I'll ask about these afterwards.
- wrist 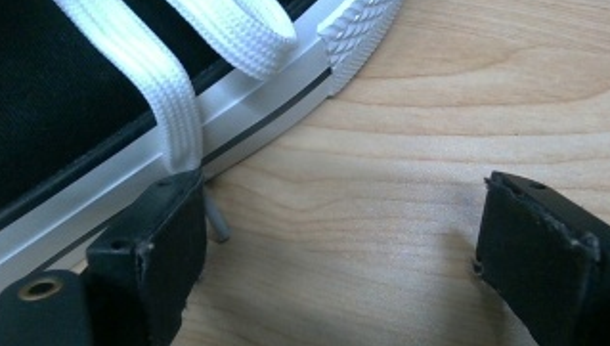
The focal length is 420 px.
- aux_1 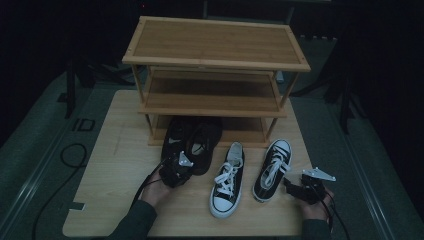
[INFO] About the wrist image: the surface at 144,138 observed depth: 0.09m
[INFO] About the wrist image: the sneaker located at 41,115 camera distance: 0.08m
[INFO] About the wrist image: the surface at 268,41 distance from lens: 0.09m
